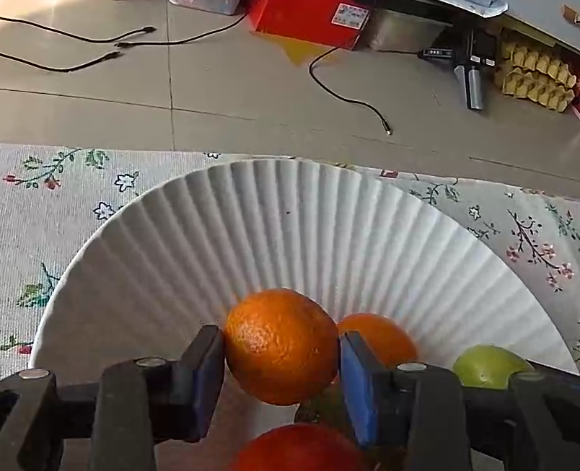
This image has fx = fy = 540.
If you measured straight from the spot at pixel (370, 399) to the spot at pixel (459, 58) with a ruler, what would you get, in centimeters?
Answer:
115.7 centimeters
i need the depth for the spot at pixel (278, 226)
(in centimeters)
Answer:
19.9 centimeters
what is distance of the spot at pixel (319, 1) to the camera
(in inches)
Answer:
38.1 inches
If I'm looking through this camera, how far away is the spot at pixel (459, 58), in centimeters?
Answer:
111.8 centimeters
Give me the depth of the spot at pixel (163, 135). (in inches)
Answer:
28.8 inches
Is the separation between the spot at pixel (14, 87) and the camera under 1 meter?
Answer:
yes
